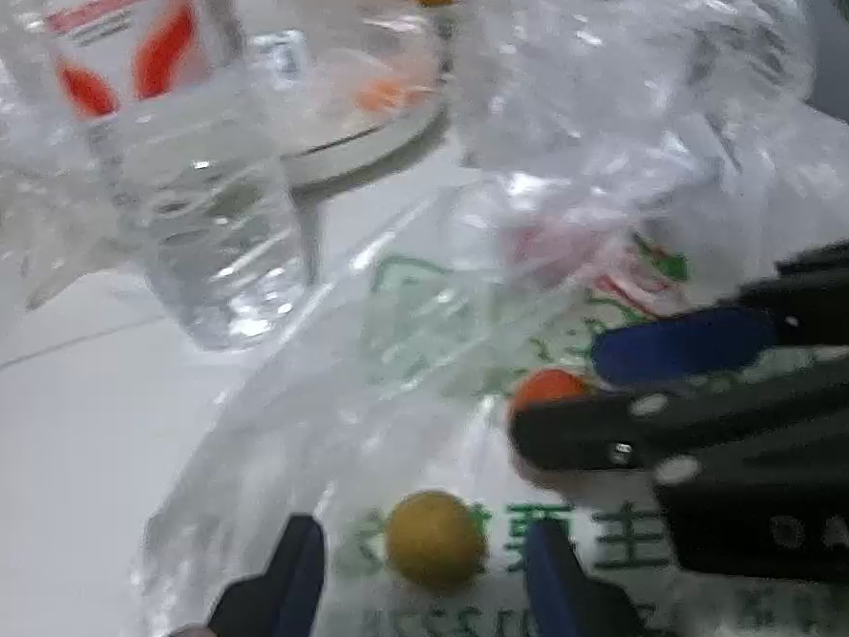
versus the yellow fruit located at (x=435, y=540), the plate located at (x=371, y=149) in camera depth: farther
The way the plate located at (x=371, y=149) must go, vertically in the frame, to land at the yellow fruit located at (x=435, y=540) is down.
